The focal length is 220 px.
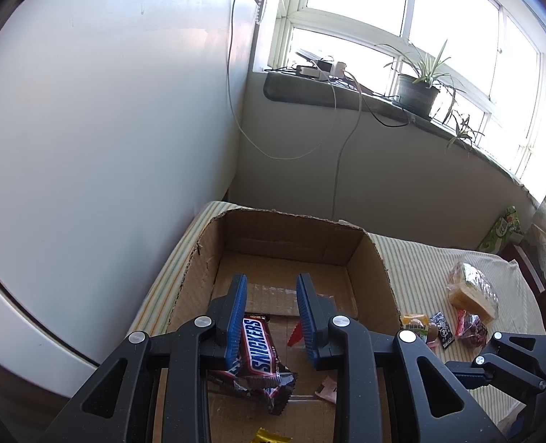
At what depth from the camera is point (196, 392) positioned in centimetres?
4.4

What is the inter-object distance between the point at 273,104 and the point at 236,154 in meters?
0.177

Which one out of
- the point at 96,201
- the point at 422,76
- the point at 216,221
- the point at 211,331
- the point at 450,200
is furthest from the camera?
the point at 450,200

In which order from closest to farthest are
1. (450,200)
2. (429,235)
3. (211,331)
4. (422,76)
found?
1. (211,331)
2. (422,76)
3. (450,200)
4. (429,235)

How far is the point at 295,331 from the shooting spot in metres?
0.178

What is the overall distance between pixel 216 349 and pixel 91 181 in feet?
0.464

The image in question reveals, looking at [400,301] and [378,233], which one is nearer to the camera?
[400,301]

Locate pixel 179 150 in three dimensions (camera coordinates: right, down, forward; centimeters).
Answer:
(-12.1, -9.2, 25.9)

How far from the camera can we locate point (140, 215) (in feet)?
0.652

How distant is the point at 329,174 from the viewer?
24.56 inches

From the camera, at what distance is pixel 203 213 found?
0.310 metres

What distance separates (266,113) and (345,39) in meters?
0.942

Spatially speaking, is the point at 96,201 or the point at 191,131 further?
the point at 191,131

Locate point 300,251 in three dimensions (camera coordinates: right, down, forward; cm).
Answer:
(3.2, 3.5, 25.3)

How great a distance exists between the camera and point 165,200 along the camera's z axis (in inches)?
9.89

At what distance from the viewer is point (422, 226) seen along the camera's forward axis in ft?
2.258

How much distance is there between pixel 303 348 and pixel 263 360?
5.8 centimetres

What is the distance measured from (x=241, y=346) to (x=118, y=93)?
0.701 feet

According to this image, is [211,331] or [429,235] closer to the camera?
[211,331]

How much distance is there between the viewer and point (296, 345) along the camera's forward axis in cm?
17.6

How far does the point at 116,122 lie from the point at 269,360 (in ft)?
0.691

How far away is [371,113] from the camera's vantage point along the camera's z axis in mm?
502

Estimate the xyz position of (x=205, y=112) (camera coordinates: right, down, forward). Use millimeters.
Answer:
(-106, -171, 305)
